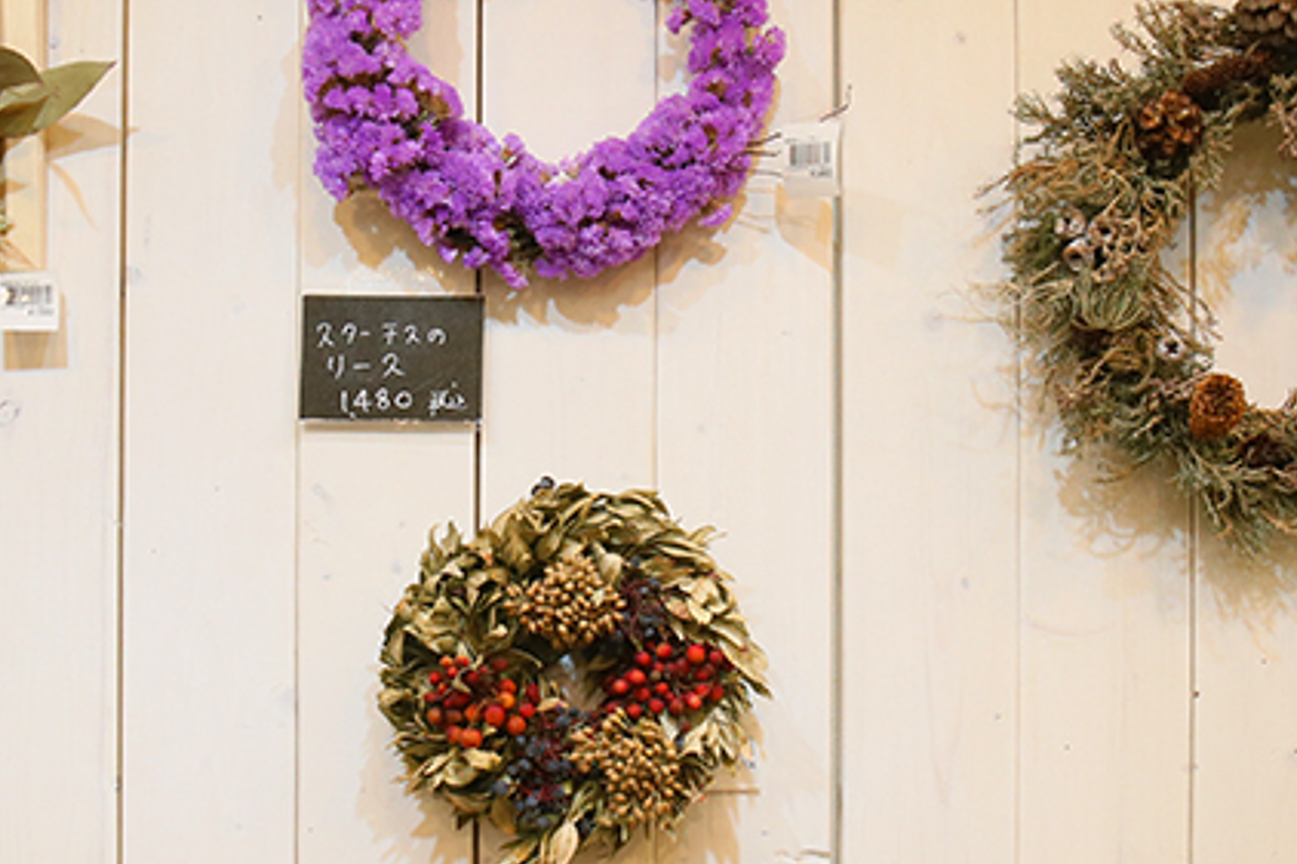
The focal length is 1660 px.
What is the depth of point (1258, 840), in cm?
87.9
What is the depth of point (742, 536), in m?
0.878
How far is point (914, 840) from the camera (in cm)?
87.6
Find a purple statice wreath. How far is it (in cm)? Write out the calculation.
Location: (428, 118)
Endpoints: (305, 56), (779, 32)
Size in pixels = √((779 − 305)² + (56 − 32)²) = 475 px
Physical size ≈ 24.2 cm
Distance from the camera = focal length × physical size ÷ size in pixels = 1660 × 24.2 ÷ 475 = 84.6 cm
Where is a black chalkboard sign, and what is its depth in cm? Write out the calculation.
Location: (391, 358)
Endpoints: (302, 361), (477, 355)
Size in pixels = √((477 − 302)² + (361 − 355)²) = 175 px
Physical size ≈ 9.2 cm
Distance from the camera = focal length × physical size ÷ size in pixels = 1660 × 9.2 ÷ 175 = 87.3 cm
